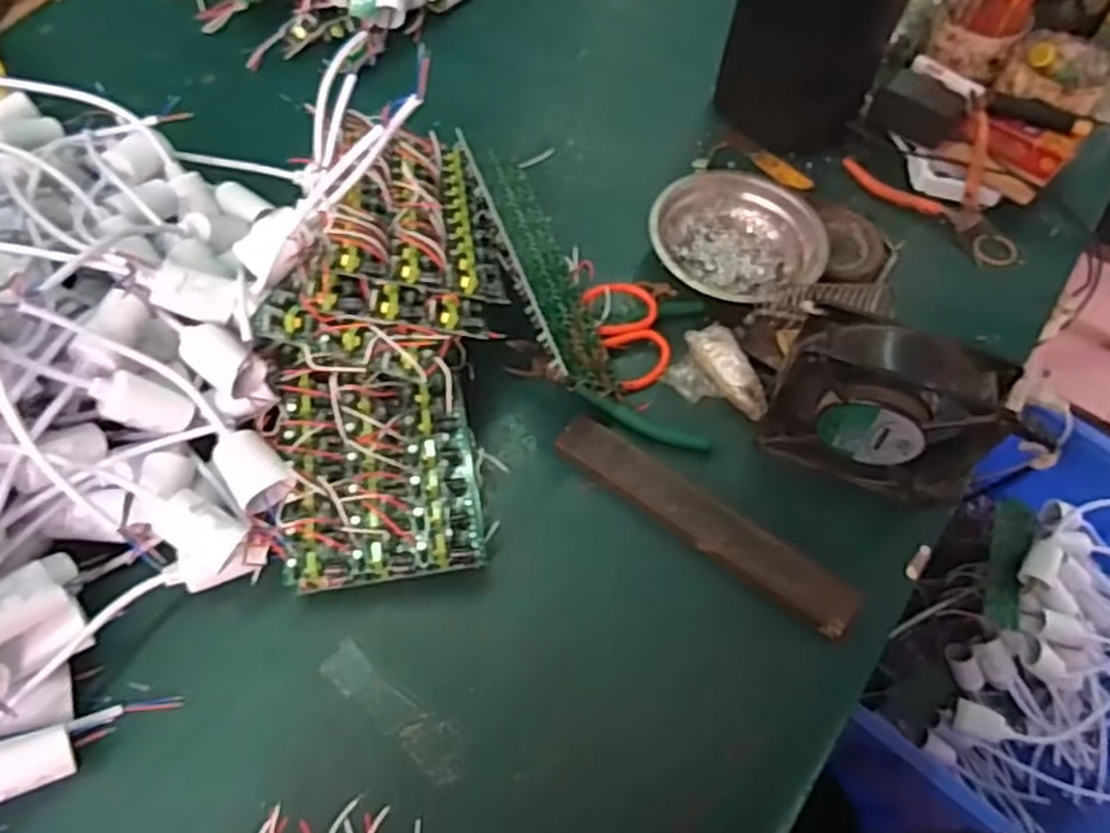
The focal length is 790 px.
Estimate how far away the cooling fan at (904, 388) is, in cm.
48.3
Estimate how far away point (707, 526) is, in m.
0.484
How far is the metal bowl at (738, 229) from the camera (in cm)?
59.4
